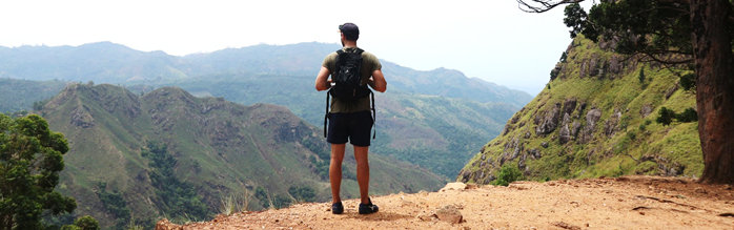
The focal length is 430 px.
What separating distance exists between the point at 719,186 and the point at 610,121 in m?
73.9

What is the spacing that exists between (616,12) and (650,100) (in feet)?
211

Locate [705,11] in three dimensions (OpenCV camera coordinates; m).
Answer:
(7.13, -2.19, 9.03)

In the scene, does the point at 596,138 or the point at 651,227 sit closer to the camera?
the point at 651,227

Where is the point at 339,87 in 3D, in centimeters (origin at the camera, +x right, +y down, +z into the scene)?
(-40, -39, 607)

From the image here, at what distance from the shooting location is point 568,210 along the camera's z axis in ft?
21.9

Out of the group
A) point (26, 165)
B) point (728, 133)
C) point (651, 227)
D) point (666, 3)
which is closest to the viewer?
point (651, 227)

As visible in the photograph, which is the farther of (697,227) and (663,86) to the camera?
(663,86)

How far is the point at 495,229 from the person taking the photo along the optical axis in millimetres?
5562

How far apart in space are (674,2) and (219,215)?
446 inches

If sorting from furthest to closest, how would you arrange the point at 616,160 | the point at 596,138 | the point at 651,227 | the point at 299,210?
the point at 596,138 > the point at 616,160 > the point at 299,210 > the point at 651,227

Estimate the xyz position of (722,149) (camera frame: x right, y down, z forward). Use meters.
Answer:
(7.47, 0.73, 8.98)

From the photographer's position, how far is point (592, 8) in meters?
14.7

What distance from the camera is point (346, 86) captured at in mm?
6047

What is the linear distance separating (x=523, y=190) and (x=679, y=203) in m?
2.57

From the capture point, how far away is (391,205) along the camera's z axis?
7.34m

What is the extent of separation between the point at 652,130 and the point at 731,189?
189ft

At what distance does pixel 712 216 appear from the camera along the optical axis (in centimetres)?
628

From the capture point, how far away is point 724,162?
904 cm

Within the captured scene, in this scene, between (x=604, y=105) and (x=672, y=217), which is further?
(x=604, y=105)

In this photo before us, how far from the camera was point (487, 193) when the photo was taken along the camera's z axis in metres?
8.32

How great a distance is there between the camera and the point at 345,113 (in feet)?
20.4

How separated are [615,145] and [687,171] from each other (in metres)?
26.8
